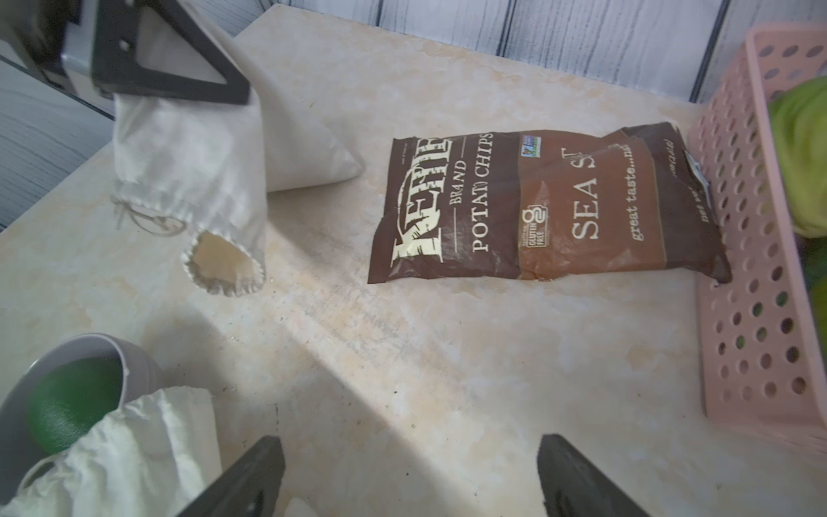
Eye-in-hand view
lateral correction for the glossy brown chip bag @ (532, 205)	Right
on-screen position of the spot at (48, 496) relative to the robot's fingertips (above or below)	Below
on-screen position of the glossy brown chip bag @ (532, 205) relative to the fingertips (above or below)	Above
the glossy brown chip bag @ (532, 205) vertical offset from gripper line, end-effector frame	Up by 3.1 centimetres
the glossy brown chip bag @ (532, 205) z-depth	23.3 centimetres
